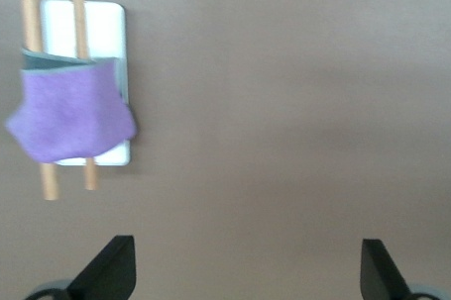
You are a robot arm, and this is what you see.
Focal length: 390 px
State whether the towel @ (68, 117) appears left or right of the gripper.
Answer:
left
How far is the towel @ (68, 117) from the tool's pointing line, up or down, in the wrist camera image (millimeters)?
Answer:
34 millimeters up
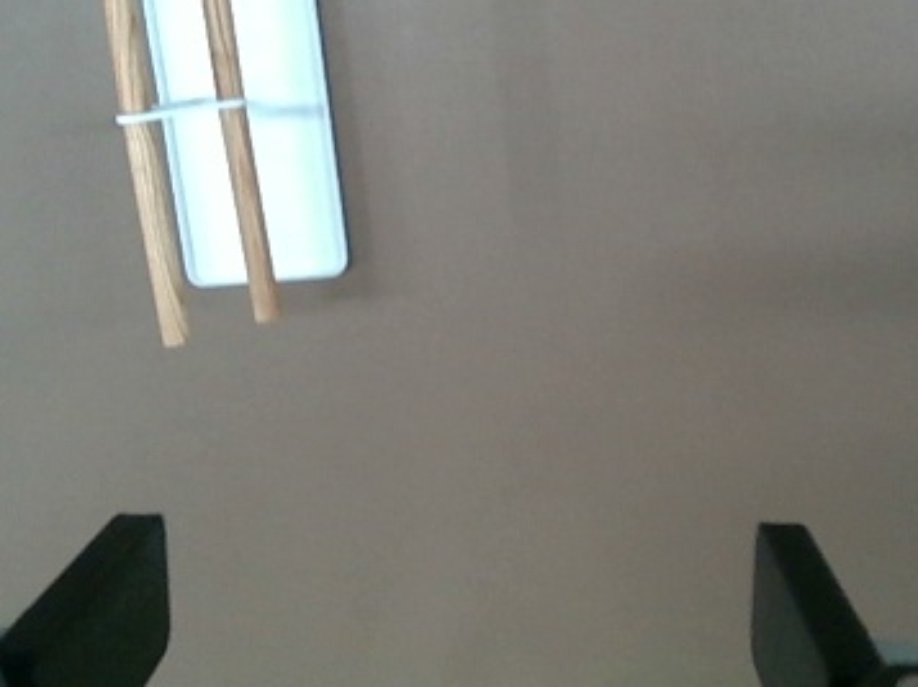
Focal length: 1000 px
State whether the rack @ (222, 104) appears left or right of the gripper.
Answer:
left
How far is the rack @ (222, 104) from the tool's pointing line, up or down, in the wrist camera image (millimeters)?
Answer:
83 millimeters up
